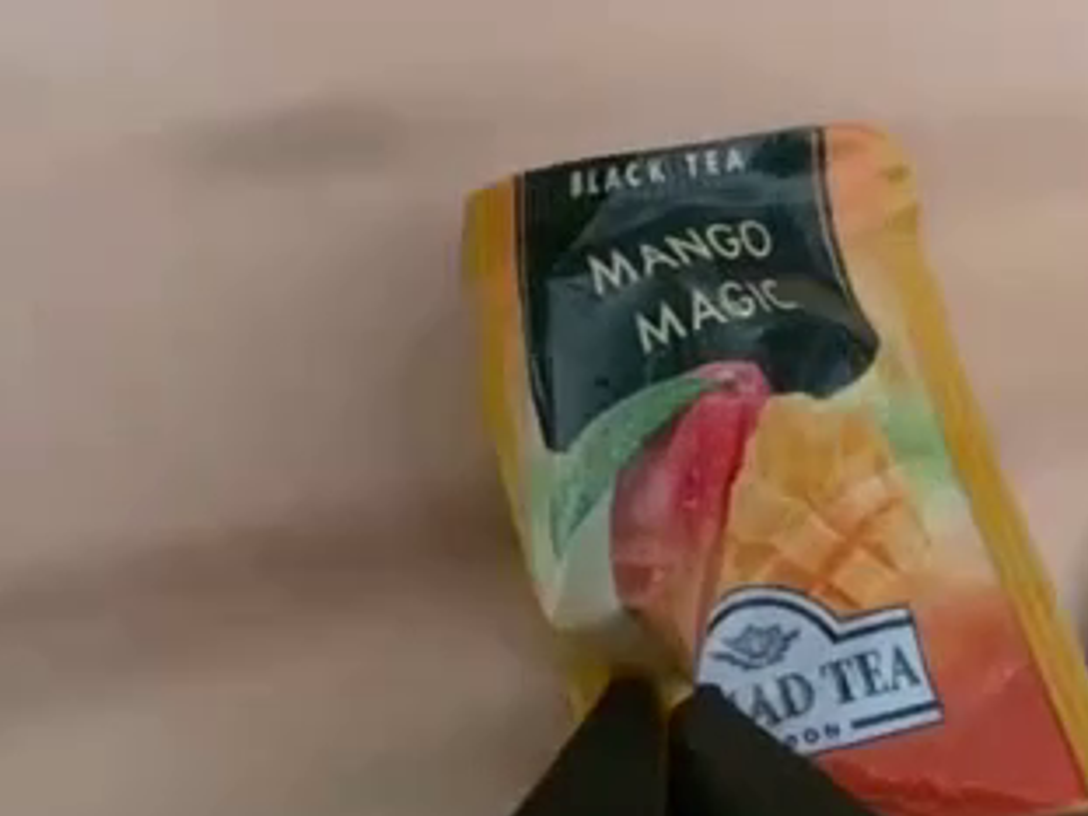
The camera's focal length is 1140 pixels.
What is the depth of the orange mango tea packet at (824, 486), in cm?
10.5
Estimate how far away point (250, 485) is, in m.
0.099
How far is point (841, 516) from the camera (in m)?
0.102
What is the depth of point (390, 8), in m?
0.103
